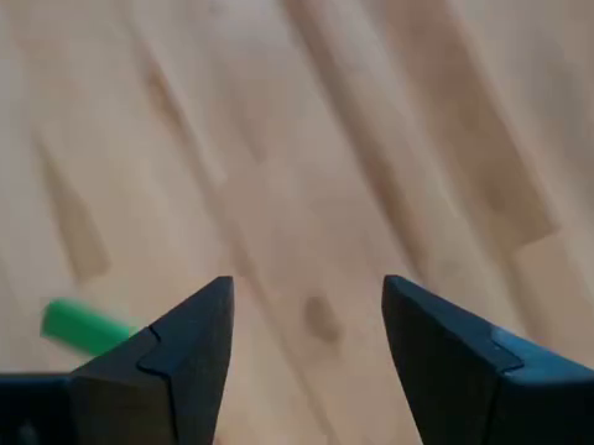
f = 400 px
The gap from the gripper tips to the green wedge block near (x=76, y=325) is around 22.8 cm.
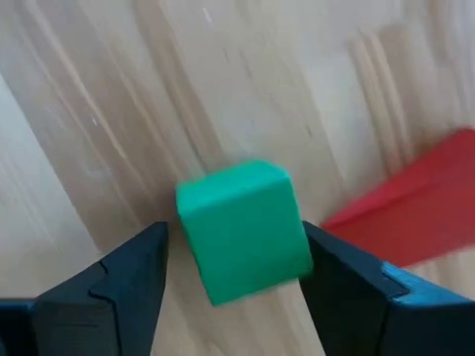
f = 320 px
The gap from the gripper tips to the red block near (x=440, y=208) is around 7.0 cm.
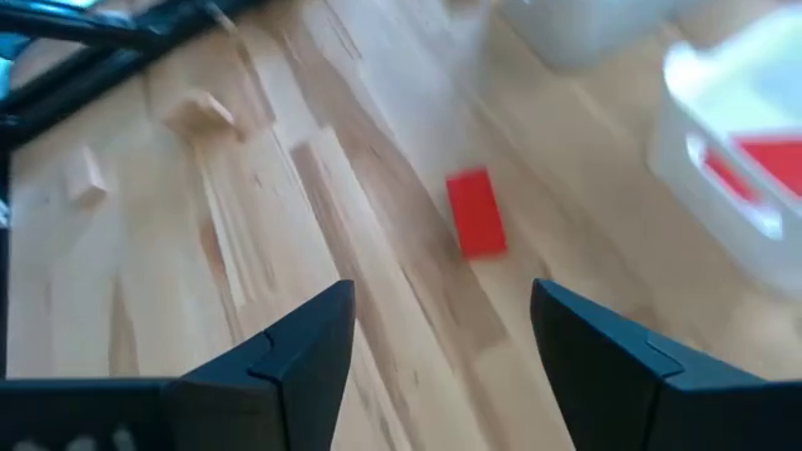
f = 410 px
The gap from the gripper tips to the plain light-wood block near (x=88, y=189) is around 44.6 cm.
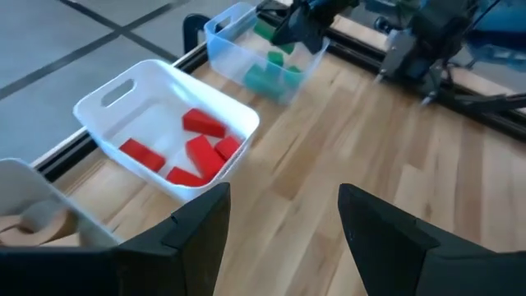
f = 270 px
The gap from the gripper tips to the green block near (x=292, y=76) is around 35.1 cm.
